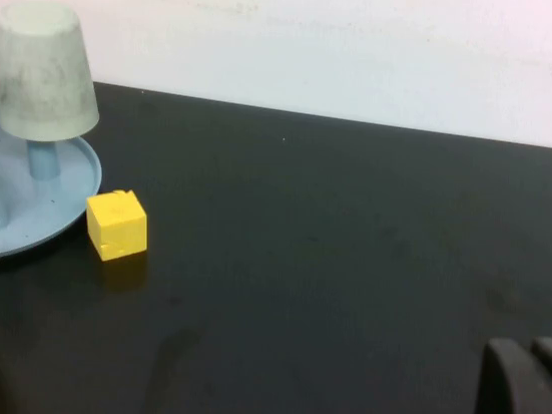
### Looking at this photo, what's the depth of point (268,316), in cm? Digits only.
43.5

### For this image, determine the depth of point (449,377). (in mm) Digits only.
418

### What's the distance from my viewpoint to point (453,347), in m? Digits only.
0.439

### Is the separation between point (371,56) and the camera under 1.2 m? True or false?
true

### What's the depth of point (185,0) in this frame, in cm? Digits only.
58.9

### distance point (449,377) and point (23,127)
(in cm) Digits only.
35.0

